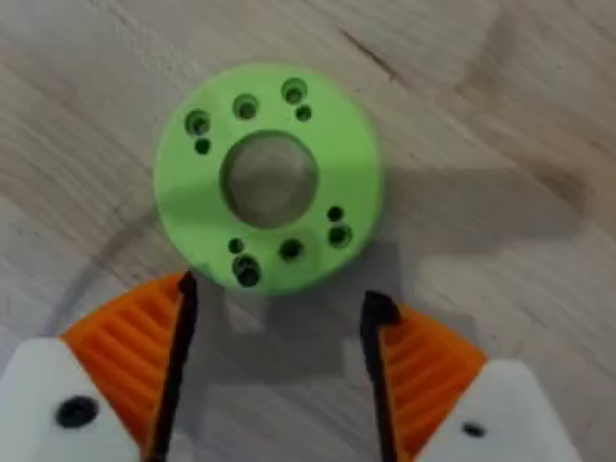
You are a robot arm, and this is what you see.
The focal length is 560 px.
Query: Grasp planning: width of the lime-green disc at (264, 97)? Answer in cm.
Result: About 8.6 cm across.
